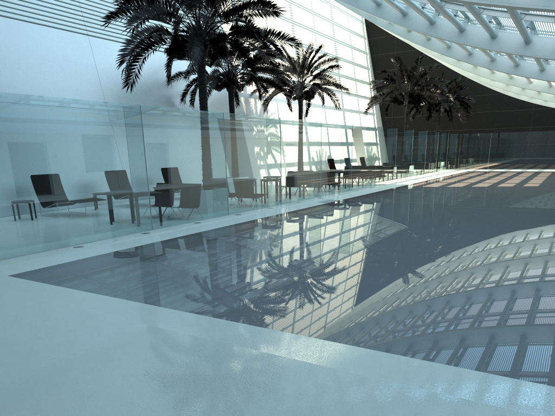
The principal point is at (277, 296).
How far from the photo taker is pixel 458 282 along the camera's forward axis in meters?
6.18

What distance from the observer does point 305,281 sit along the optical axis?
6391mm

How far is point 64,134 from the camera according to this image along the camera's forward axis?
8583 millimetres

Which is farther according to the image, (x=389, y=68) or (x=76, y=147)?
(x=389, y=68)

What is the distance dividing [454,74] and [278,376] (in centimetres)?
3993

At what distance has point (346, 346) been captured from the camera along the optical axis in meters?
4.24

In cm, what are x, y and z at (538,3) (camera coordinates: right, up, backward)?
(457, 512, -827)

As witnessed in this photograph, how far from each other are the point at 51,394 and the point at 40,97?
6.71 metres

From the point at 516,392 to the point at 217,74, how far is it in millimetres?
17649

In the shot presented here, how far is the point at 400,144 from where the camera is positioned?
2458cm

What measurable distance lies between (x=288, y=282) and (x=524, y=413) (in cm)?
374

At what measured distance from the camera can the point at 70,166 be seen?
8.76 metres

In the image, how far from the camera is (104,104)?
9212mm

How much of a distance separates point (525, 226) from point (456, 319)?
690 centimetres

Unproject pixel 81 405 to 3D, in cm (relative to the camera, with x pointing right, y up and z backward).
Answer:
(-135, -75, -325)

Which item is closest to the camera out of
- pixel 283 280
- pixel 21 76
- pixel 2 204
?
pixel 283 280

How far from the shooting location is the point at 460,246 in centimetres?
841

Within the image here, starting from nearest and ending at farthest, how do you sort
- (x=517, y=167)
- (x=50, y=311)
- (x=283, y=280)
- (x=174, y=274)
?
1. (x=50, y=311)
2. (x=283, y=280)
3. (x=174, y=274)
4. (x=517, y=167)

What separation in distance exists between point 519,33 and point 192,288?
13.1m

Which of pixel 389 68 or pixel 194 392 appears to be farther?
pixel 389 68

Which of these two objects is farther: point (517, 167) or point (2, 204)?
point (517, 167)

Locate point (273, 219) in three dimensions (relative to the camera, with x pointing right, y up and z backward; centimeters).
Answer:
(-11, 201, -1239)

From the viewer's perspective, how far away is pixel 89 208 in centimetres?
924
